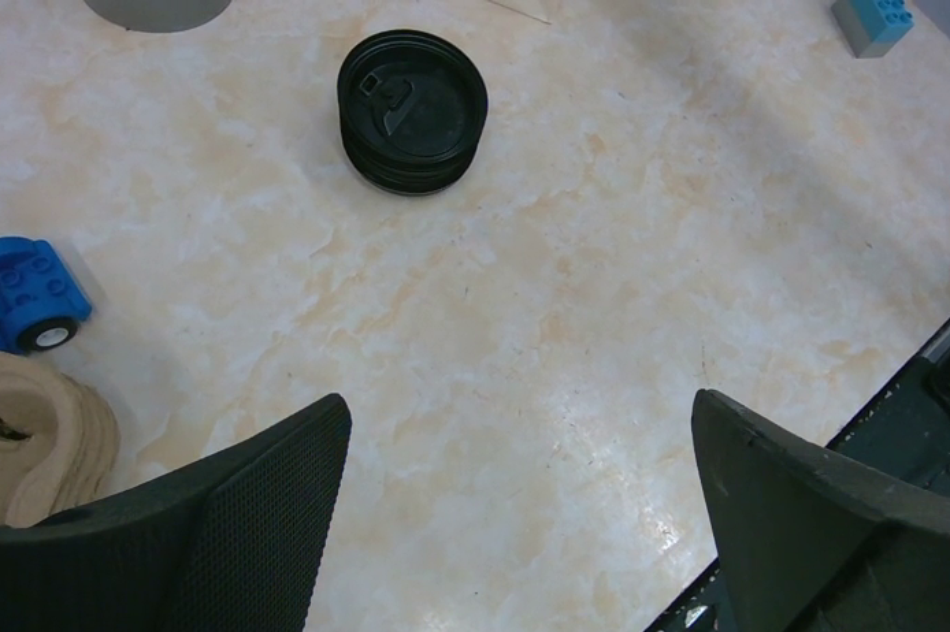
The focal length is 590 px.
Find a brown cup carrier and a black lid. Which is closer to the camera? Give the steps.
Brown cup carrier: at (25, 431), depth ≈ 27.9 cm
Black lid: at (411, 89), depth ≈ 37.7 cm
Comparison: 27.9 < 37.7
Answer: brown cup carrier
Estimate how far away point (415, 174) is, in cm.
37.2
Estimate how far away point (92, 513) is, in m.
0.075
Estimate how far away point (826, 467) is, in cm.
9.4
